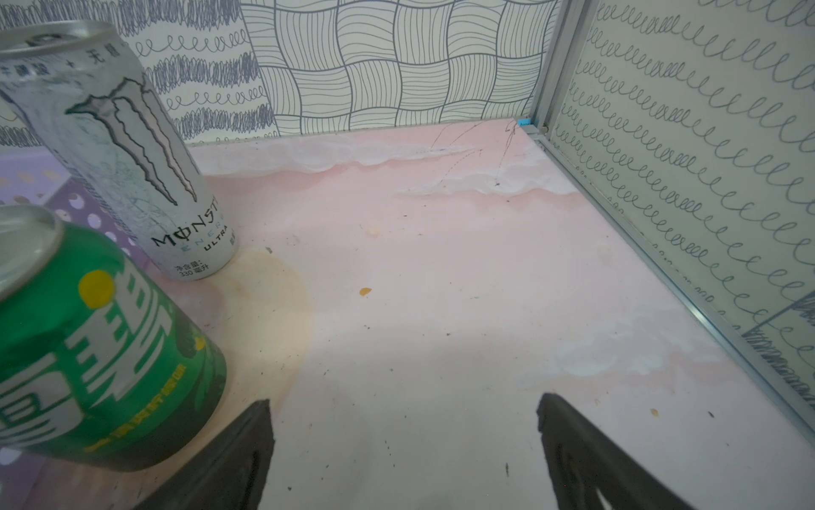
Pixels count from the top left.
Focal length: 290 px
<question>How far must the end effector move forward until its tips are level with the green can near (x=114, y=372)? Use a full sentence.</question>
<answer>Ignoring sideways offset, the green can near (x=114, y=372) is ahead of the fingertips along the approach axis by 11 mm.</answer>
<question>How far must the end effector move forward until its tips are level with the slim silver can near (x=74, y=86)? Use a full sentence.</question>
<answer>Ignoring sideways offset, the slim silver can near (x=74, y=86) is ahead of the fingertips along the approach axis by 83 mm.</answer>
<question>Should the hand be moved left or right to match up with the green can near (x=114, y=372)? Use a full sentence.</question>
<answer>The green can near (x=114, y=372) is positioned to the gripper's left.</answer>
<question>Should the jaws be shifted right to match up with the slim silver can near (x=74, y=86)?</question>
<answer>Nope</answer>
